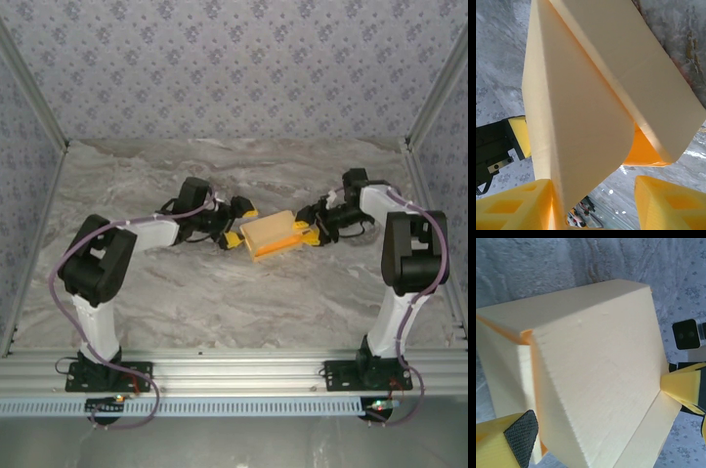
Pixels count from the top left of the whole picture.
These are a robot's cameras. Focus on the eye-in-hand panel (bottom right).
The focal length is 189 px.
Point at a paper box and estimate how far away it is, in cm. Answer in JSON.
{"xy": [589, 358], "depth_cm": 11.1}
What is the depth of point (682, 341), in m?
0.201
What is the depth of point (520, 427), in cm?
8.1
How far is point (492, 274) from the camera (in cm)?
9.5
